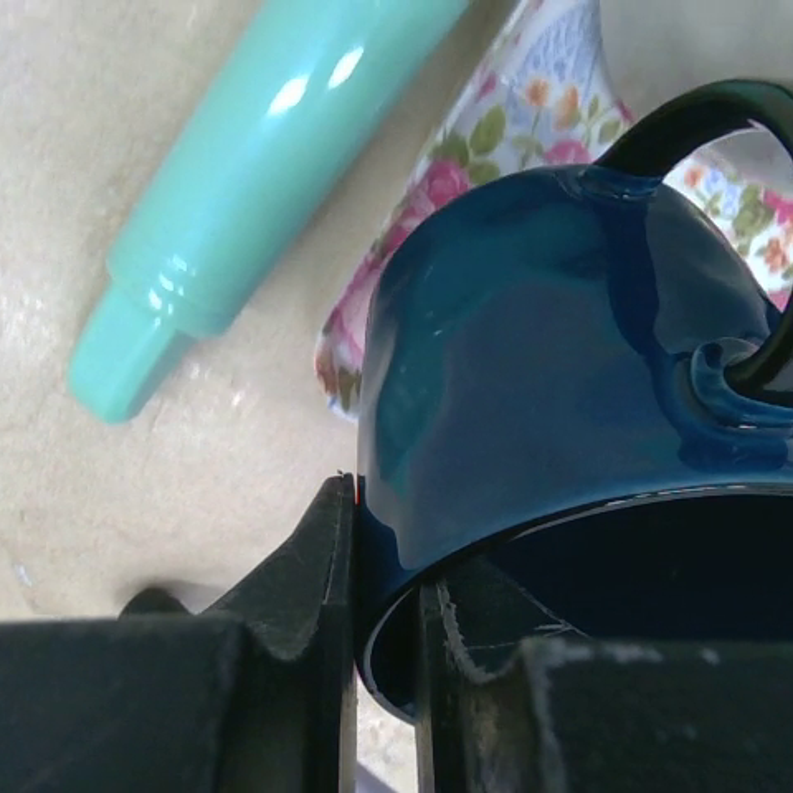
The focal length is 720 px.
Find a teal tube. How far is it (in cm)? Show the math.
Position in the image: (329, 56)
Opposite edges: (181, 134), (305, 225)
Apparent size = √((305 - 181)² + (225 - 134)²) = 154 px
True size ≈ 3.1 cm
Depth = focal length · true size / apparent size = 720 · 3.1 / 154 = 14.5 cm
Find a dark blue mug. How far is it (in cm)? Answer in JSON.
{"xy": [615, 446], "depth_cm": 8.7}
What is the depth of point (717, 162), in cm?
20.7
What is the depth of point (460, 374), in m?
0.104
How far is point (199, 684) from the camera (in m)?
0.032
